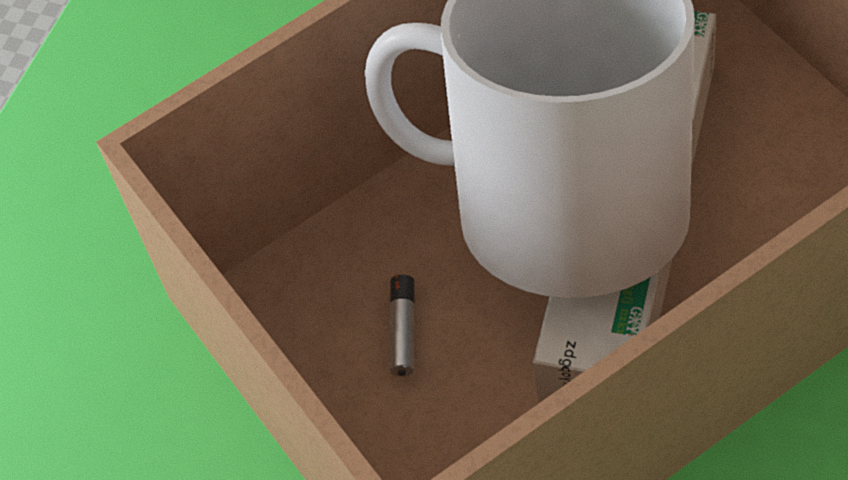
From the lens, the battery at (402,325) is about 742 millimetres away.
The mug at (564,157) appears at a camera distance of 633 millimetres.
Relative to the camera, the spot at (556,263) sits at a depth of 673 millimetres.
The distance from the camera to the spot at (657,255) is 685 millimetres.
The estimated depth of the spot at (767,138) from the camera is 784 millimetres.
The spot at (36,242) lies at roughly 802 millimetres from the camera.
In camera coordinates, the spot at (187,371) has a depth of 758 millimetres.
